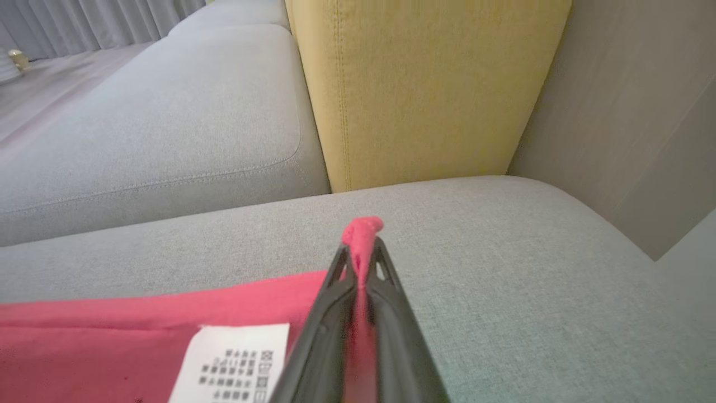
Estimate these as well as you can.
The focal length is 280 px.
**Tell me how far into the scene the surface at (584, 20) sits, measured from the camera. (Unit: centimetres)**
30.8

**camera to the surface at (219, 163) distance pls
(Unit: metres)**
0.416

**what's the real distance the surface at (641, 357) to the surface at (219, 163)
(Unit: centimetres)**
50.1

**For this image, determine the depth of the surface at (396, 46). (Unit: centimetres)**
29.1

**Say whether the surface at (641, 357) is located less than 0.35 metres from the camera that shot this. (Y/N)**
Y.

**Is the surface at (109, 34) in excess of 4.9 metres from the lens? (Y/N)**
N.

